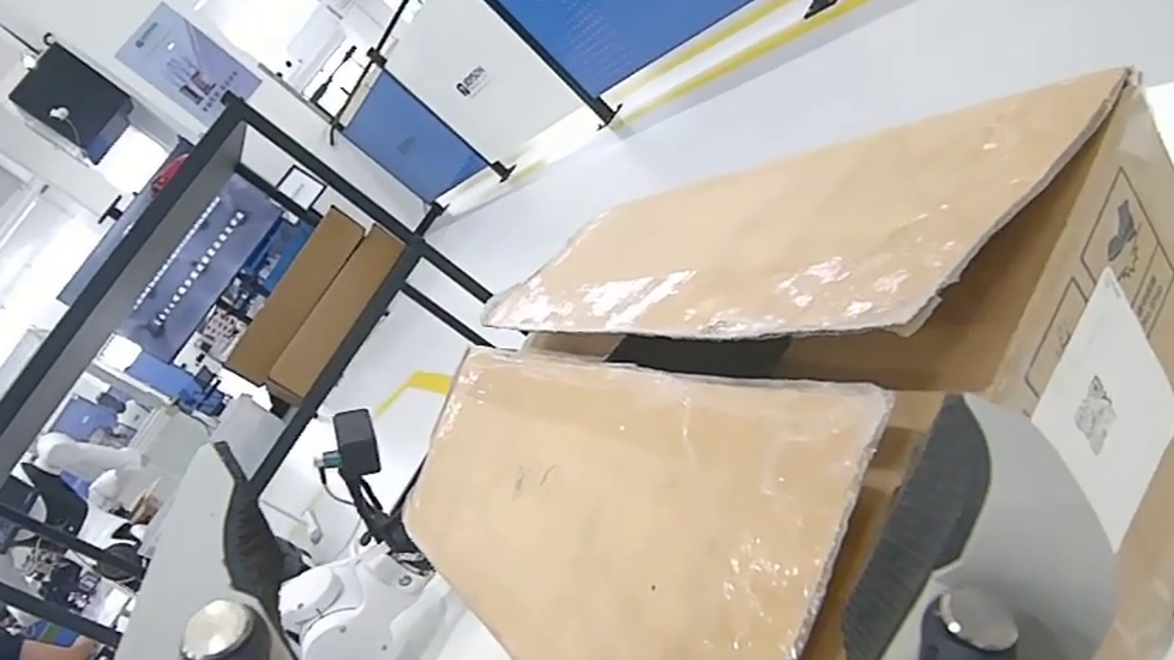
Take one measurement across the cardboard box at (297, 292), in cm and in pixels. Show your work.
Physical size ~ 28.1 cm
Edges: (242, 375), (349, 216)
Size in the image = sqrt((349 - 242)**2 + (375 - 216)**2) = 192 px
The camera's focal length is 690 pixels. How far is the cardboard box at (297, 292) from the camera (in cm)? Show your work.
Distance = focal length * physical size / size in the image = 690 * 28.1 / 192 = 101.0 cm
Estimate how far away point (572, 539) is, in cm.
26.4
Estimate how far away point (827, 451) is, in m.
0.185
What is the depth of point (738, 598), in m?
0.188
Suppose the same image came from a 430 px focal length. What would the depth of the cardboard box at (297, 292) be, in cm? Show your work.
Distance = focal length * physical size / size in the image = 430 * 28.1 / 192 = 62.9 cm
